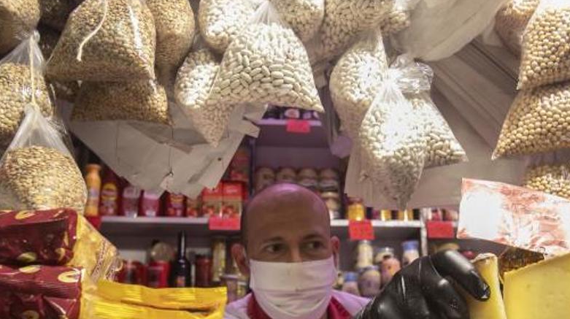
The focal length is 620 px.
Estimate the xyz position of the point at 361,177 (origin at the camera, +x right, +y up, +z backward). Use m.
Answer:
(0.18, -0.04, -1.46)

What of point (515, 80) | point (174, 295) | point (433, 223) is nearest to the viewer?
point (174, 295)

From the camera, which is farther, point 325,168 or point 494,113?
point 325,168

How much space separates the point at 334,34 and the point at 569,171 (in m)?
0.56

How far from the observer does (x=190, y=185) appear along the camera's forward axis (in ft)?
5.48

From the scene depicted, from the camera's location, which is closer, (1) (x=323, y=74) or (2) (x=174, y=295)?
(2) (x=174, y=295)

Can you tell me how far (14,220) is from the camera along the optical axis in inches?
39.8

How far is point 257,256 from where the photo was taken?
6.63 ft

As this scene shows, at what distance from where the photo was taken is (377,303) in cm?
105

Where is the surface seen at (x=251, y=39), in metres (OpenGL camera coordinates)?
(-0.06, 0.23, -1.20)

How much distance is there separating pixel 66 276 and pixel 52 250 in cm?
6

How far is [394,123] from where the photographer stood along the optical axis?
3.98 feet

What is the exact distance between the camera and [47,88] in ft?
4.32

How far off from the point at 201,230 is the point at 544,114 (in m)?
2.47

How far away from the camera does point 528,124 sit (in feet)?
4.04

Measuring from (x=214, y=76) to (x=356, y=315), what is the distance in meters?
0.56

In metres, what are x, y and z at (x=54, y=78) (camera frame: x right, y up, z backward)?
(-0.47, 0.16, -1.30)

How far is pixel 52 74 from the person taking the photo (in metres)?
1.27

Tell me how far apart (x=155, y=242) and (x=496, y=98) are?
2.44 meters

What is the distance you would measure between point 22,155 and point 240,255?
1272 mm

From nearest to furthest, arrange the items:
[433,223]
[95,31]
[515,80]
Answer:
[95,31]
[515,80]
[433,223]

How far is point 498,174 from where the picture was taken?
157 centimetres

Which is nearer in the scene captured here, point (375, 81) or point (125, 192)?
point (375, 81)
